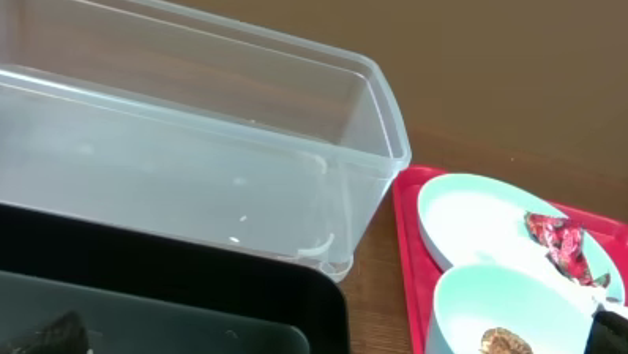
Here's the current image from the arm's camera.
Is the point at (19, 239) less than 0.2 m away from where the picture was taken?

No

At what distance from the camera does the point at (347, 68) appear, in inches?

17.8 in

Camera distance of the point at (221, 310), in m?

0.310 m

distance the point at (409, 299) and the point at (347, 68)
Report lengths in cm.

20.9 cm

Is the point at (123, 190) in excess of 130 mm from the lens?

Yes

